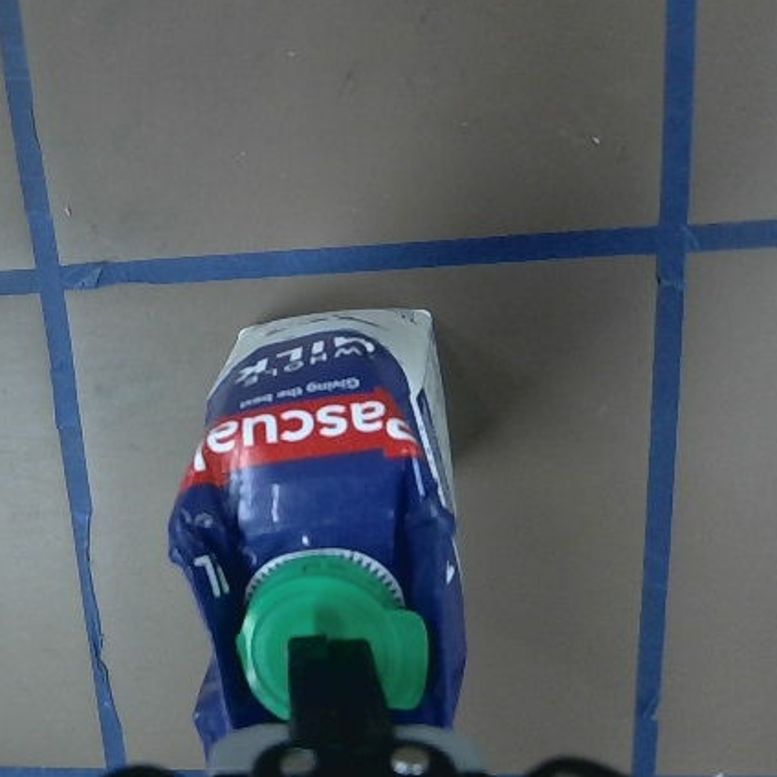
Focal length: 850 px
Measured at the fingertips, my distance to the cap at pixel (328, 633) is 1.6 centimetres.
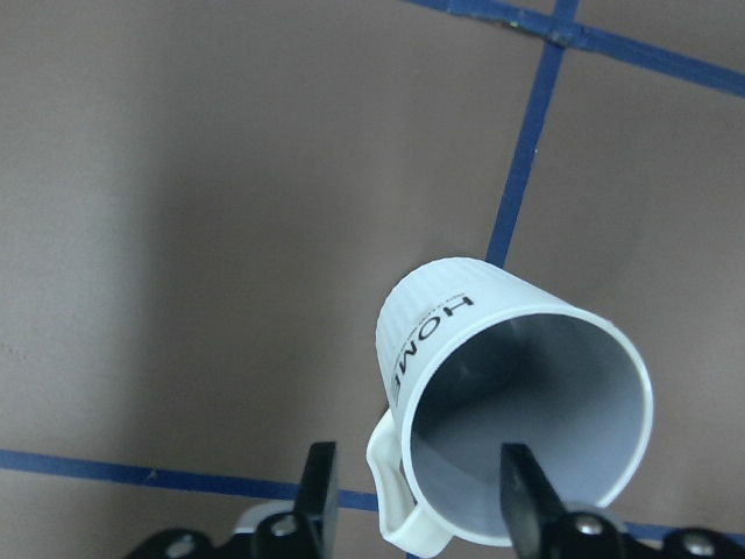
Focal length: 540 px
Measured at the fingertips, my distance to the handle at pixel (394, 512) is 6.0 centimetres.
